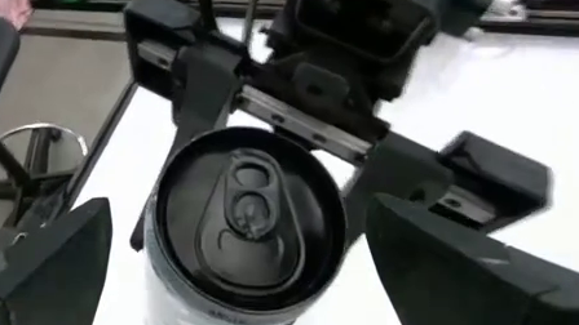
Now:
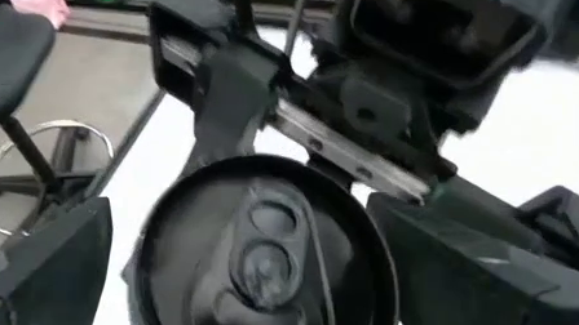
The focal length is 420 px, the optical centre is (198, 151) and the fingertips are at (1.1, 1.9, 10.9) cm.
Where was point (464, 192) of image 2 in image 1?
[398, 145]
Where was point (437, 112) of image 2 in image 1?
[369, 84]
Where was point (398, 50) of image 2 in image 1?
[334, 37]
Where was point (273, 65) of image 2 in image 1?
[235, 55]
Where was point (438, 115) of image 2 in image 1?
[371, 86]
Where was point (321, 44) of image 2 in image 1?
[274, 35]
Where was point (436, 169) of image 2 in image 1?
[374, 129]
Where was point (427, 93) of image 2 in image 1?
[360, 69]
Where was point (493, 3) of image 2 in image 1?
out of view
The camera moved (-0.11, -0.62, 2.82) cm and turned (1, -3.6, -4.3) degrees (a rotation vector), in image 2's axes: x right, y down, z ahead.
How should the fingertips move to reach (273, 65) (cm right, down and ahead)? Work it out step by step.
Same point in image 1: (235, 55)
Lens distortion: small
Without the rotation = (235, 55) rotated by (-1, 3.6, 4.3) degrees = (268, 66)
Parallax in x = 268 - 273 = -5 px, too small to triangulate
Depth by eye ≈ 14.5 cm
Right of the camera = (x - centre x) * depth / focal length = (273 - 198) * 14.5 / 420 = 2.6 cm
Down from the camera = (y - centre y) * depth / focal length = (65 - 151) * 14.5 / 420 = -3.0 cm
From the fingertips = (right, down, depth) - fingertips = (2.6, -3.0, 14.5) - (1.1, 1.9, 10.9) = (1.5, -4.9, 3.6) cm
Between the fingers? no
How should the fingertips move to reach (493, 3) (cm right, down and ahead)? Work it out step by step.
Same point in image 1: out of view, so can't triangulate
Depth by eye ≈ 10.2 cm
Right of the camera ≈ 7.3 cm
Down from the camera ≈ -3.7 cm
From the fingertips = (right, down, depth) - fingertips = (7.3, -3.7, 10.2) - (1.1, 1.9, 10.9) = (6.2, -5.6, -0.7) cm
Between the fingers? no
